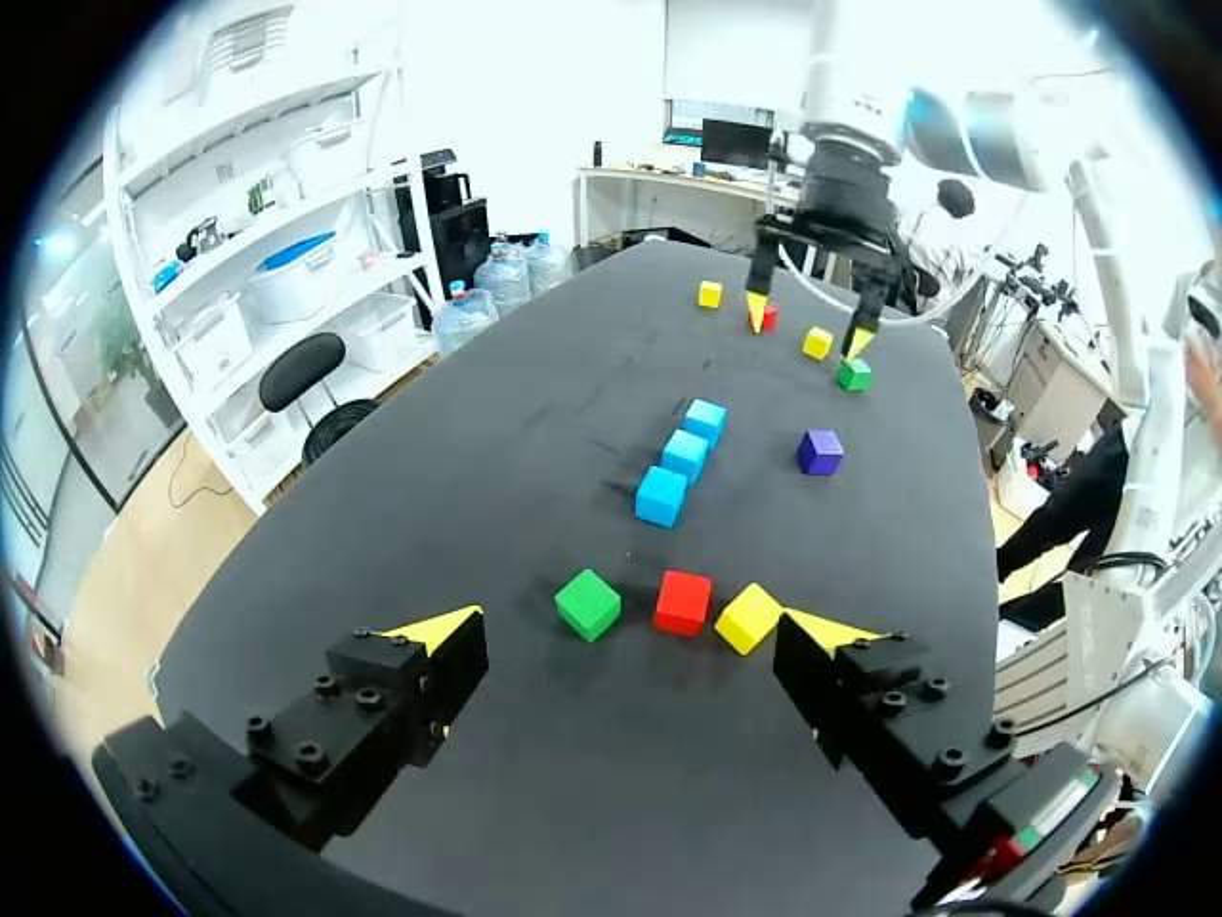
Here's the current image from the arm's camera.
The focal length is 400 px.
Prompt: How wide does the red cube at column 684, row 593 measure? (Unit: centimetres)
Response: Maybe 3 centimetres.

